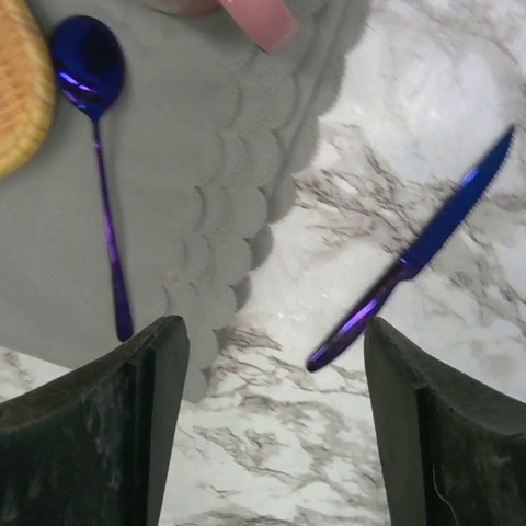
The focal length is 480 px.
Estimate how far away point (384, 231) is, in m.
0.322
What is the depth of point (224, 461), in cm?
38.8
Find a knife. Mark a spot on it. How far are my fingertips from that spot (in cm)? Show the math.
Where the fingertips would meet: at (274, 326), depth ≈ 14.9 cm
Knife: at (415, 250), depth ≈ 32.3 cm
Ahead = object depth - fingertip depth = 32.3 - 14.9 = 17.4 cm
Right of the fingertips ≈ 9.0 cm
Down from the fingertips ≈ -2.9 cm
Total distance = √(ahead² + right² + down²) = √(17.4² + 9.0² + (-2.9)²) = 19.8 cm
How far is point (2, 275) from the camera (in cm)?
32.2
